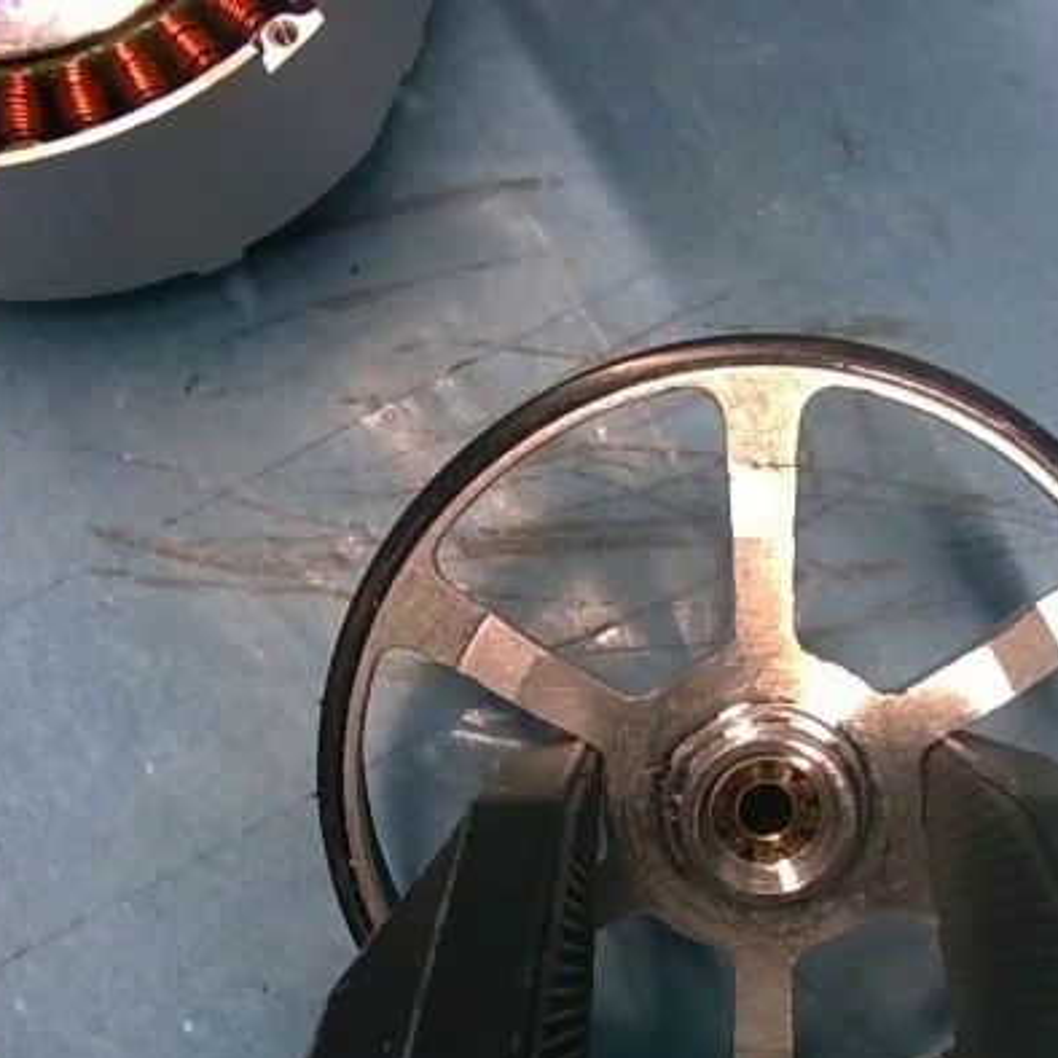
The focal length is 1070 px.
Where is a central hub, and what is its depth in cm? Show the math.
Position in the image: (766, 785)
Endpoints: (667, 801), (863, 801)
Size in the image = 863 - 667 = 196 px
Actual size: about 1.8 cm
Depth = focal length * actual size / size in the image = 1070 * 1.8 / 196 = 9.8 cm
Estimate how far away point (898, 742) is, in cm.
9.7
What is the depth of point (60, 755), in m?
0.124
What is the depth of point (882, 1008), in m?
0.119
